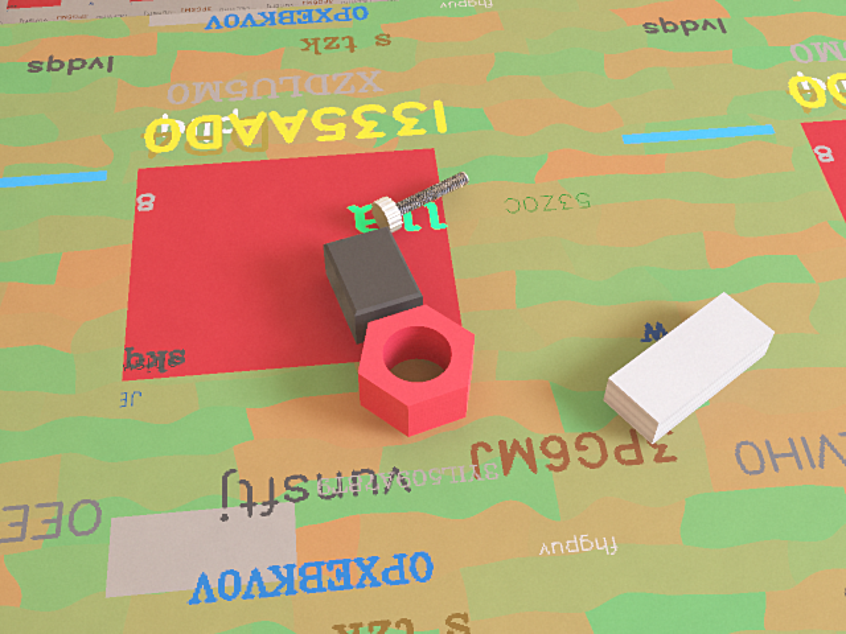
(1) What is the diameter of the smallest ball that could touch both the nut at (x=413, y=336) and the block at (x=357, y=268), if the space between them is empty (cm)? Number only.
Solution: 0.5
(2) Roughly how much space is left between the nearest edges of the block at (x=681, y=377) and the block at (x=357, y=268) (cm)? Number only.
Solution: 7.4
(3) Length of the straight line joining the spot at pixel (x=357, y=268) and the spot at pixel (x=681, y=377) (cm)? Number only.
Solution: 12.4
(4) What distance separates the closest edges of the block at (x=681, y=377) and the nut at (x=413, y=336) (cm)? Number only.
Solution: 4.9
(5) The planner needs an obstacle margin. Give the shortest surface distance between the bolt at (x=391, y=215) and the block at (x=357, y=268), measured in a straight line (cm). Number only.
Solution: 0.9
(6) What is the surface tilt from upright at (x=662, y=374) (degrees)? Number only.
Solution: 90
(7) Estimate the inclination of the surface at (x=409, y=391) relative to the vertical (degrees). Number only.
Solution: 90
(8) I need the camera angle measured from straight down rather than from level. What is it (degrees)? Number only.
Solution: 38
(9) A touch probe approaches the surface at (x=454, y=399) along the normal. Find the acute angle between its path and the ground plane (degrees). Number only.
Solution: 0
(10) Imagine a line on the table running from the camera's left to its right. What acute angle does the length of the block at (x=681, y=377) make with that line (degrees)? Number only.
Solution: 40
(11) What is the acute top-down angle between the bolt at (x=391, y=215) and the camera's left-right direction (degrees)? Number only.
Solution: 34
